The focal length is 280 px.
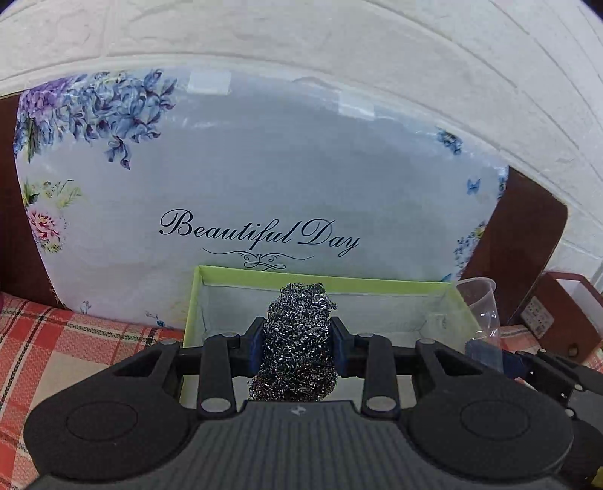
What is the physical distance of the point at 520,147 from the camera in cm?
22.7

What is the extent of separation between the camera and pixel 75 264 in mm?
215

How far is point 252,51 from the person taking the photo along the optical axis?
0.164m

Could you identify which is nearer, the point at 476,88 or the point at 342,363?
the point at 342,363

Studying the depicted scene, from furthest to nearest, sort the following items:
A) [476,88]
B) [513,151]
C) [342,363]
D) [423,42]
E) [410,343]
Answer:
[410,343] > [513,151] > [476,88] > [423,42] > [342,363]

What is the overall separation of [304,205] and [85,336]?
0.874 ft

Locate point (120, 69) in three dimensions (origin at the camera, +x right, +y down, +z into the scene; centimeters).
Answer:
(-13.2, -13.8, 14.3)

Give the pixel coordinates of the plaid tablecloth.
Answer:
(55,347)

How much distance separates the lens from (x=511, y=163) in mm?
234

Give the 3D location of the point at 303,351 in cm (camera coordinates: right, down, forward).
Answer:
(0.3, 4.5, 12.6)

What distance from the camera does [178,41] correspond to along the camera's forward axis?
0.148m

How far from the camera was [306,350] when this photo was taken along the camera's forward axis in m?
0.126

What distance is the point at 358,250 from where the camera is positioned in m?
0.250

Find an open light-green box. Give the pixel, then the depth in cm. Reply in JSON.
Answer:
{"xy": [332, 280], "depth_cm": 25.6}

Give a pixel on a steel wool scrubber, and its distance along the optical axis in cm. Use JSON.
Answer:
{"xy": [296, 339], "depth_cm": 12.9}

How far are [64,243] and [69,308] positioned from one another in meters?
0.105

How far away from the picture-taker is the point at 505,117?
0.677ft

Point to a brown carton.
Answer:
(561, 319)

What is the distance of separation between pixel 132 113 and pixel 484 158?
0.986ft

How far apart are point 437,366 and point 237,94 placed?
188 millimetres

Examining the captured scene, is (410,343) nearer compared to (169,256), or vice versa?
(169,256)
